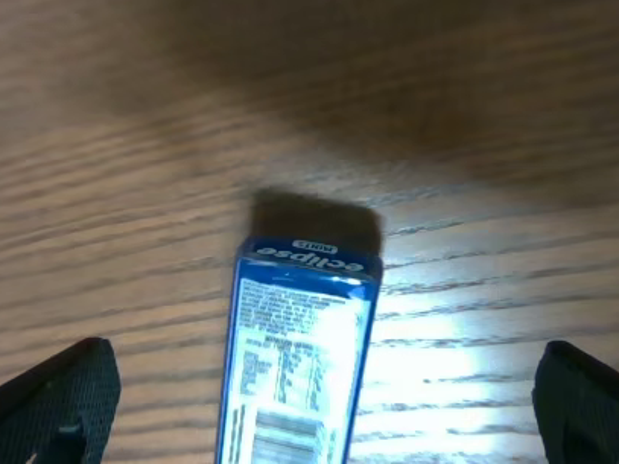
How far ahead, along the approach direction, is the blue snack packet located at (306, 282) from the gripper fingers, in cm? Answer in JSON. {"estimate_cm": 3.4}
